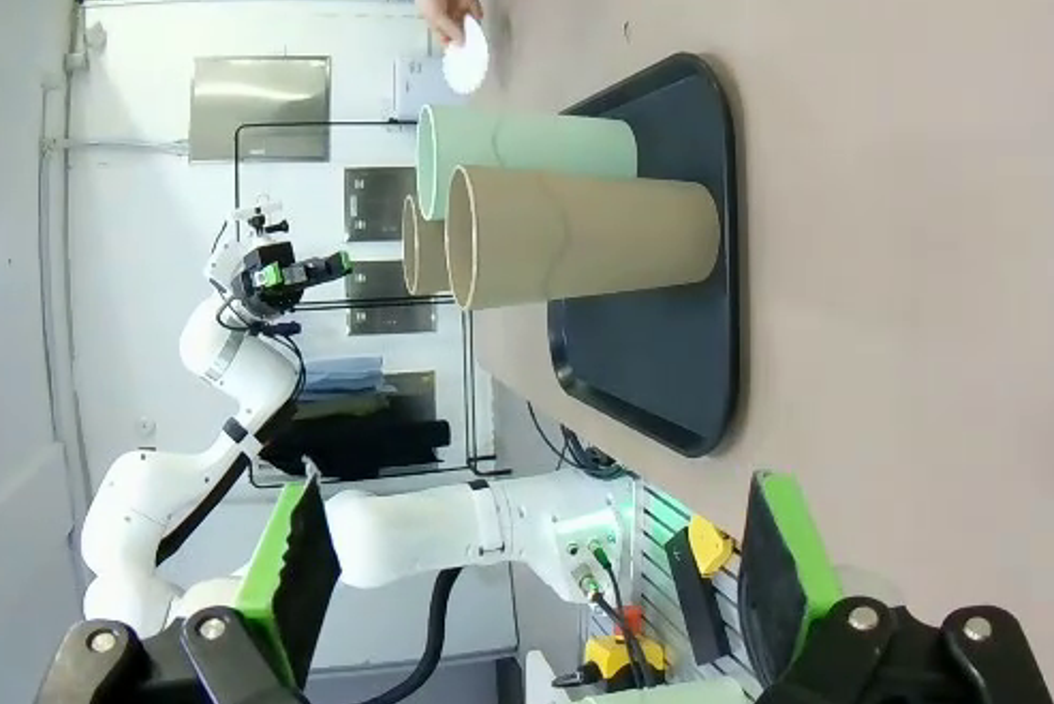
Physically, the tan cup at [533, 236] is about 172mm in length.
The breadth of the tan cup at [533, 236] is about 67mm.
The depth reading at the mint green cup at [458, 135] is 530mm.
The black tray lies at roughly 567mm from the camera.
